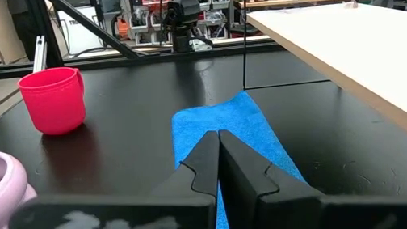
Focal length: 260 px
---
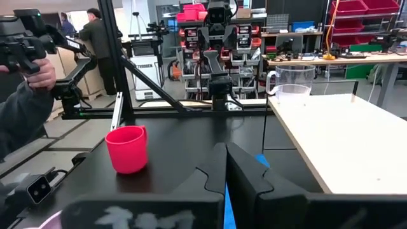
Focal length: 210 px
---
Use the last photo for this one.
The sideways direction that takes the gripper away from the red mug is right.
